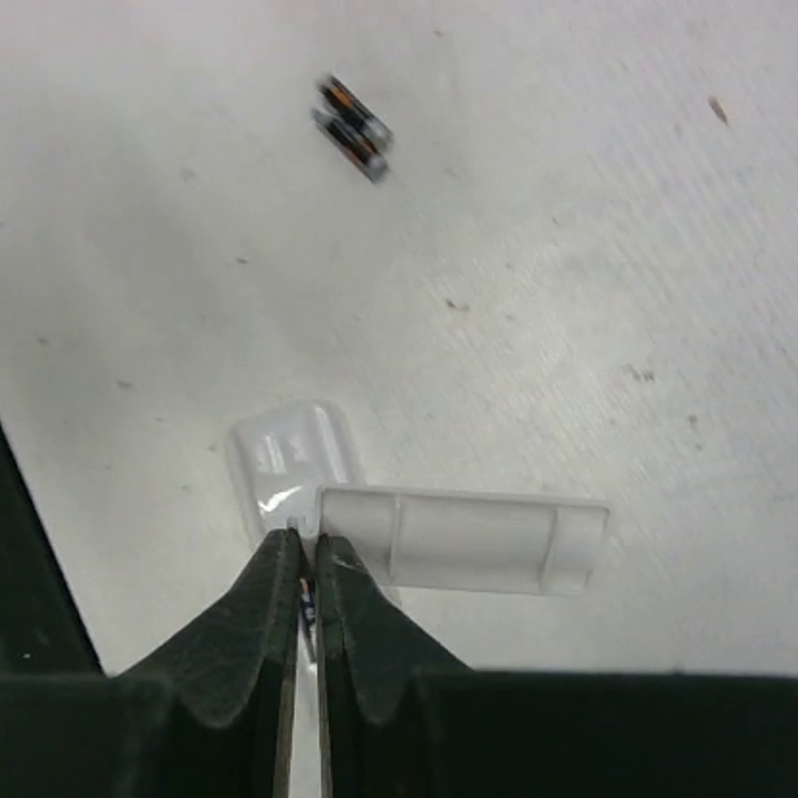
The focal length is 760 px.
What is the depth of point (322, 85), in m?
0.35
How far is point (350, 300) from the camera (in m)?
0.33
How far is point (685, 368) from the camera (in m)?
0.30
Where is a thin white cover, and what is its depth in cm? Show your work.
Location: (470, 541)
Edges: (323, 533), (601, 550)
Span in pixels = √((601 - 323)² + (550 - 533)²) = 279 px
Real span ≈ 5.2 cm
Distance = focal length × real span / span in pixels = 760 × 5.2 / 279 = 14.2 cm
